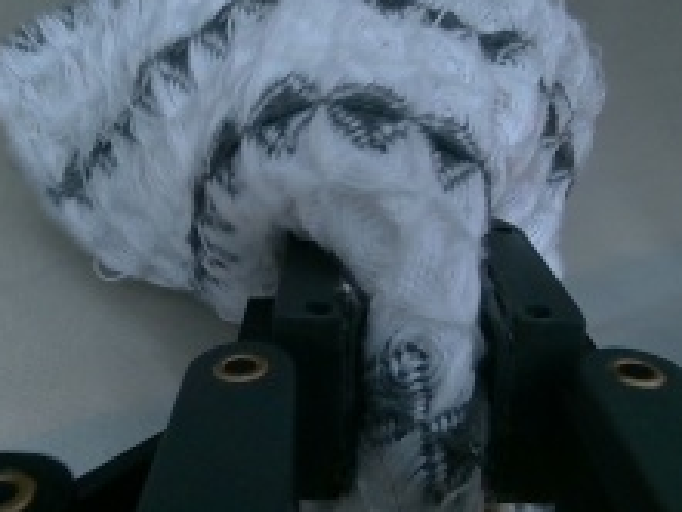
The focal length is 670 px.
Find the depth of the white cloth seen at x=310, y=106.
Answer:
About 8.3 cm from the camera.
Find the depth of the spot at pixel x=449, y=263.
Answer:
About 7.9 cm from the camera.
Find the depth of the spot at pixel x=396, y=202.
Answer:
About 8.0 cm from the camera.
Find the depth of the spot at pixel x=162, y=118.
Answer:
About 9.5 cm from the camera.
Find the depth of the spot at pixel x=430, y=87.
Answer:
About 8.8 cm from the camera.
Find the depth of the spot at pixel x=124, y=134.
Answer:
About 10.0 cm from the camera.
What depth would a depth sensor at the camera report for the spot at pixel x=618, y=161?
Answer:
Its depth is about 19.0 cm.
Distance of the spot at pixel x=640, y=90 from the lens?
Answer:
That's 20.9 cm.
